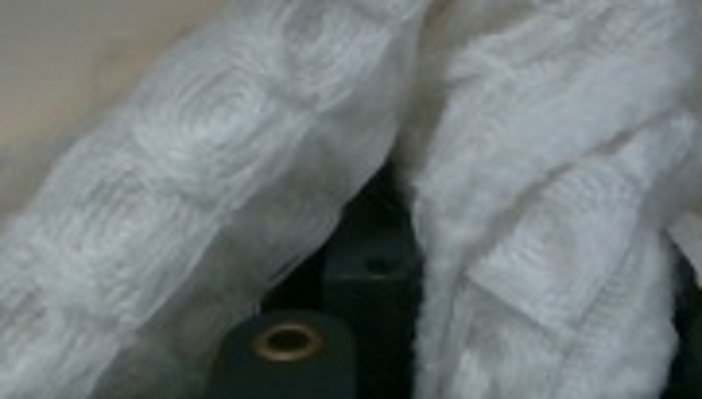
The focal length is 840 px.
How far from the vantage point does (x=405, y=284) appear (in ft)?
0.256

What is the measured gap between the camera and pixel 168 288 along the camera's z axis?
79 millimetres

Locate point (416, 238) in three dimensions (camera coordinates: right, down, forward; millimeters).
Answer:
(6, 4, 82)

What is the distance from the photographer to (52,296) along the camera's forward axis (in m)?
0.078

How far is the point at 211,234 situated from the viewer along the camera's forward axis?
0.261ft

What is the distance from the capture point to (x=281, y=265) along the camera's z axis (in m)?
0.085

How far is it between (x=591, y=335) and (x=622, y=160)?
16 mm

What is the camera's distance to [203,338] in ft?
0.274

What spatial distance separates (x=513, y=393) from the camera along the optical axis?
7.1cm

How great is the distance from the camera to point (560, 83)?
3.09 inches

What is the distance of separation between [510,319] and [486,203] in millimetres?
11

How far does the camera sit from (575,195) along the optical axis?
0.243 feet

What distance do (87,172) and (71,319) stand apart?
1.4 centimetres

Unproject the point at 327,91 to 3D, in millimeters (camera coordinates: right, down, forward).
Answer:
(-2, -10, 80)

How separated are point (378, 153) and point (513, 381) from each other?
0.089 feet

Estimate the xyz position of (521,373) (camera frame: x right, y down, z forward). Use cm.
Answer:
(1.4, 1.5, 7.1)

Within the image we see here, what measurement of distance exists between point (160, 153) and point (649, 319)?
0.046m
